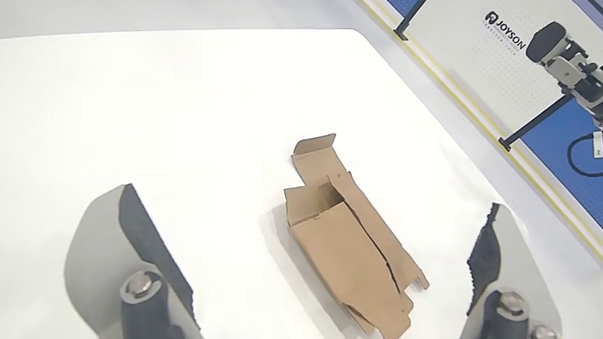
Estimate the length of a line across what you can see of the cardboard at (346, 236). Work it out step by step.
Physical span ≈ 22.3 cm
Endpoints: (293, 153), (406, 329)
Apparent span = √((406 − 293)² + (329 − 153)²) = 209 px
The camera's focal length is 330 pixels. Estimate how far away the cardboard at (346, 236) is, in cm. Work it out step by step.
Distance from the camera = focal length × physical span / apparent span = 330 × 22.3 / 209 = 35.2 cm
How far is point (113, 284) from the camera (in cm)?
7.7
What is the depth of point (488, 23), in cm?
254.7
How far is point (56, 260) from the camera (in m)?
0.20
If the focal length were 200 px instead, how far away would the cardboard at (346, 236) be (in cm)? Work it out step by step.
Distance from the camera = focal length × physical span / apparent span = 200 × 22.3 / 209 = 21.3 cm
